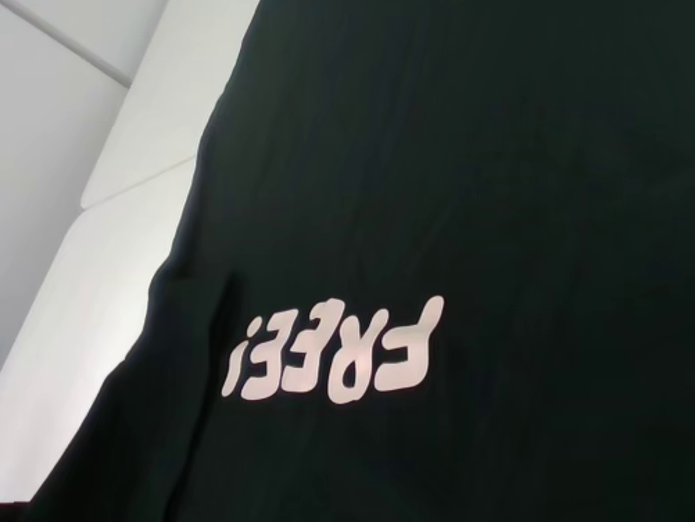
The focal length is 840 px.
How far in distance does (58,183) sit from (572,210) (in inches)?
29.74

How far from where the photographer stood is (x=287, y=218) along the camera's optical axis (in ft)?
1.743

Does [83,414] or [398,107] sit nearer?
[398,107]

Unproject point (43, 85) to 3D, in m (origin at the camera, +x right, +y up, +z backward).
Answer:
(-0.337, 0.195, -0.955)

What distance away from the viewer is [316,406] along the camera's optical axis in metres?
0.414

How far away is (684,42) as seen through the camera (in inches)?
13.53

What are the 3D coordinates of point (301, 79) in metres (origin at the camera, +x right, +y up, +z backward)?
(-0.033, 0.132, -0.616)

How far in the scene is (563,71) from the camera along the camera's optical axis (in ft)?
1.291

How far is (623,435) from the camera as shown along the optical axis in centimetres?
27.8

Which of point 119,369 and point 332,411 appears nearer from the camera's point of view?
point 332,411

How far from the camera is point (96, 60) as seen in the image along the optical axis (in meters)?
0.987

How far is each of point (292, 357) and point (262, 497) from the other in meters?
0.076

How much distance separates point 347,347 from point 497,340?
0.323ft

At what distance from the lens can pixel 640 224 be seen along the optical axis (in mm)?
315

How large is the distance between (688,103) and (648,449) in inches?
5.50

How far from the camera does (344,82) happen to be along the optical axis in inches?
22.15

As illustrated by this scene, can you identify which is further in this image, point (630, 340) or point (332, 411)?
point (332, 411)
